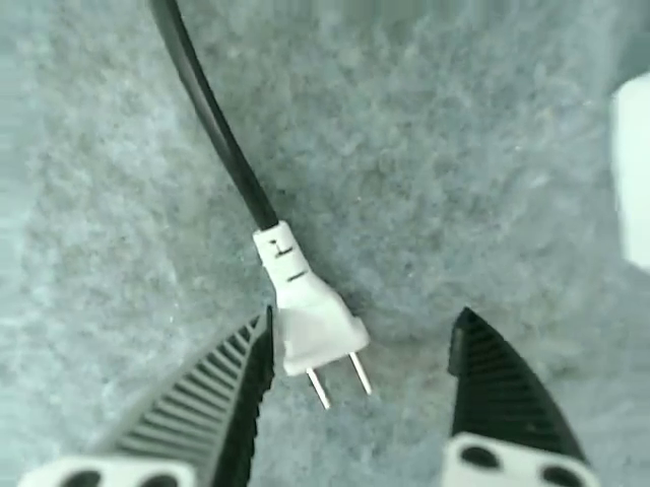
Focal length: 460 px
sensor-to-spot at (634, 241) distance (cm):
12.1
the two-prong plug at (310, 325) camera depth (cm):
12.4
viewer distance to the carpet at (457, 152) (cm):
11.6
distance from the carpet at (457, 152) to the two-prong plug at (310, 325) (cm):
5.9
